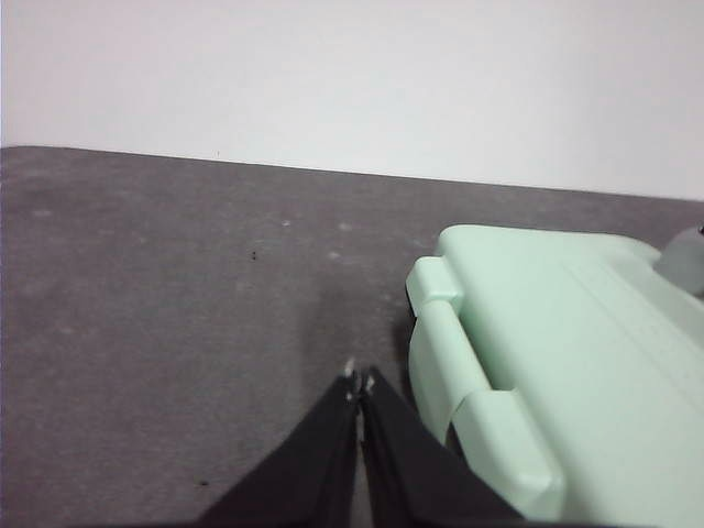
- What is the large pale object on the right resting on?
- It is resting on a dark, brownish-grey surface.
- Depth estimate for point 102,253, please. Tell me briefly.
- Point 102,253 is at a depth of 43.1 centimetres.
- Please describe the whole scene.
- A large pale mint-green object with rounded edges sits on the right side of a dark, speckled surface, with part of a grey object visible at the far right edge. The left side of the surface is mostly bare apart from a few small dark specks, and a plain light background is behind it. The dark tips of a gripper reach in from the bottom of the picture.
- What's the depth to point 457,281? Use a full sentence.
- The distance between the camera and point 457,281 comes out to 29.9 centimetres.
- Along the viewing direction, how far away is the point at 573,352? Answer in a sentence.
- Relative to the camera, the point at 573,352 sits at a depth of 23.4 centimetres.
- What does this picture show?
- It shows a robot gripper's view of a dark surface with a smooth, pale green object on it.
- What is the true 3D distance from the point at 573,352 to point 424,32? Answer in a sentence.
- The distance of the point at 573,352 from point 424,32 is about 53.0 centimetres.
